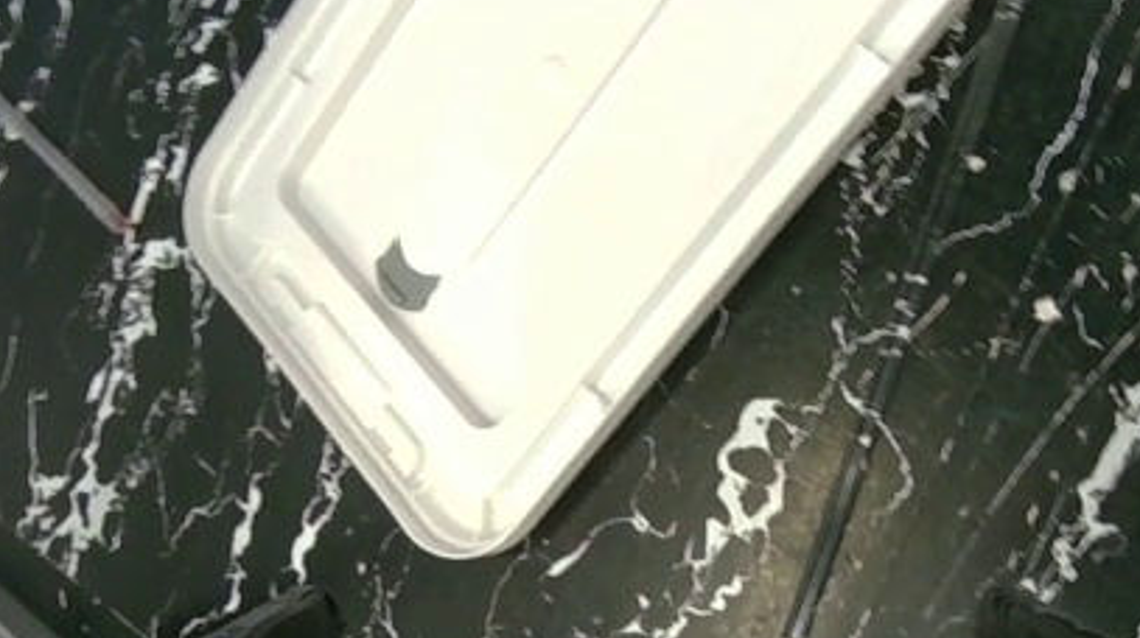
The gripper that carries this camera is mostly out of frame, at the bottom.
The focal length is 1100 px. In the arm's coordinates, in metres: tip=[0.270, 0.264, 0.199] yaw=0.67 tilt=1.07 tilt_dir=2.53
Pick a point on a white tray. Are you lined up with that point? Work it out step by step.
White tray: pixel (595, 29)
Spot straight below the gripper: (974, 623)
Error right in the image ≈ -0.114 m
Error up in the image ≈ 0.202 m
Image right, in the arm's axes = (cos(yaw), sin(yaw)) = (cos(0.67), sin(0.67)) = (0.784, 0.621)
Image up, in the arm's axes = (-sin(yaw), cos(yaw)) = (-0.621, 0.784)
Move = error right * image right + error up * image up = -0.114 * (0.784, 0.621) + 0.202 * (-0.621, 0.784) = (-0.215, 0.088) m
Target = tip + move = (0.270, 0.264) + (-0.215, 0.088) = (0.055, 0.352) m
Length of the move = sqrt((-0.215)^2 + 0.088^2) = 0.232 m
Lined up (within 0.02 m)? 0.232 >= 0.02, so no
